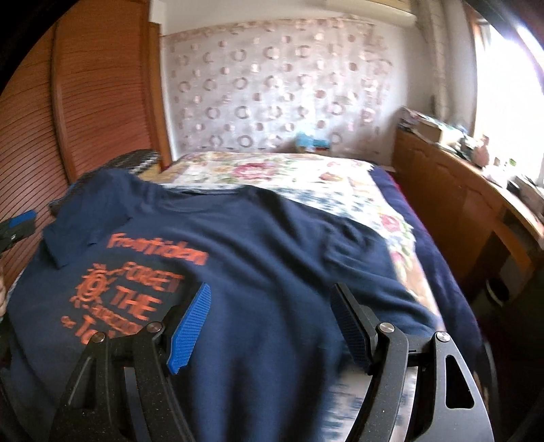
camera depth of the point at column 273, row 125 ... 186.2 cm
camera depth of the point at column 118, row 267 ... 22.7 cm
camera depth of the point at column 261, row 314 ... 18.2 cm
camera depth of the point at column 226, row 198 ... 35.8 cm
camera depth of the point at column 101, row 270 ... 22.0 cm
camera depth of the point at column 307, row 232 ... 27.6 cm
